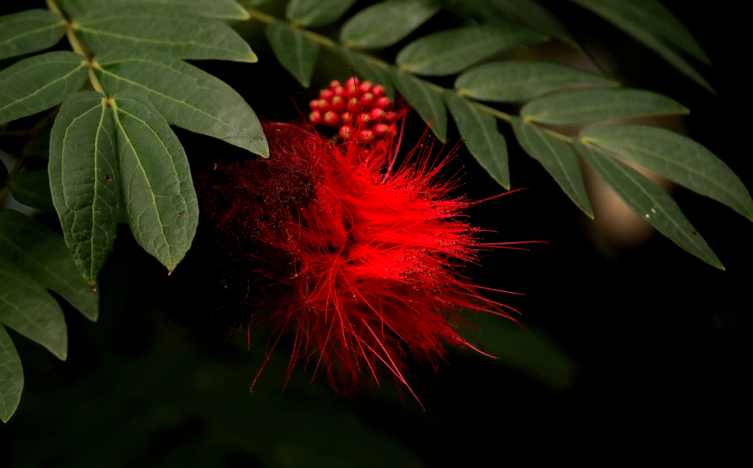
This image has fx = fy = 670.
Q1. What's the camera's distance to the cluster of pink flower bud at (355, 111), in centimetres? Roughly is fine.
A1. Roughly 16 cm from the viewpoint.

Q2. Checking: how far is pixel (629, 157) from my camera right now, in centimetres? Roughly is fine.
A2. I'd estimate 17 cm.

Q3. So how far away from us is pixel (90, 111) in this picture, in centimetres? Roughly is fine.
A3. Approximately 13 cm.

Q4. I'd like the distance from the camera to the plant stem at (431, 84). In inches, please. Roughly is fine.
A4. Somewhere near 7 in.

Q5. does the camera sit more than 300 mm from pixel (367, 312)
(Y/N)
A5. N.

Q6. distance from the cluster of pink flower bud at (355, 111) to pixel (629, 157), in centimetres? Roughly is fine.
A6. The distance is about 7 cm.

